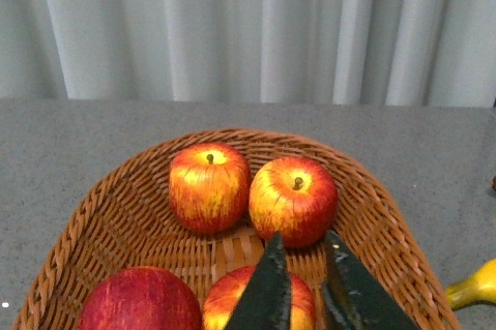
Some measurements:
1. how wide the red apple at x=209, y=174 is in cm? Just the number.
6.5
